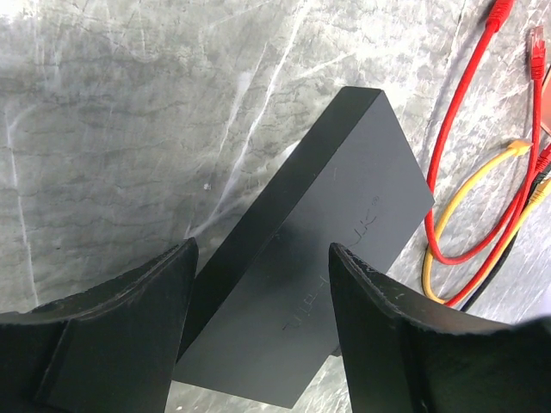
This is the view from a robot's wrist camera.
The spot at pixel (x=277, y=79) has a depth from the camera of 15 cm.
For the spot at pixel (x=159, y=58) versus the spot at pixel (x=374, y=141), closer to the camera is the spot at pixel (x=159, y=58).
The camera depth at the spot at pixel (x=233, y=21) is 13 cm.
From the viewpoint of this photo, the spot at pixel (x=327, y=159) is 15 cm away.
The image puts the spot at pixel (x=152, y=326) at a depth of 10 cm.
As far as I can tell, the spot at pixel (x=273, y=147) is 16 cm from the camera.
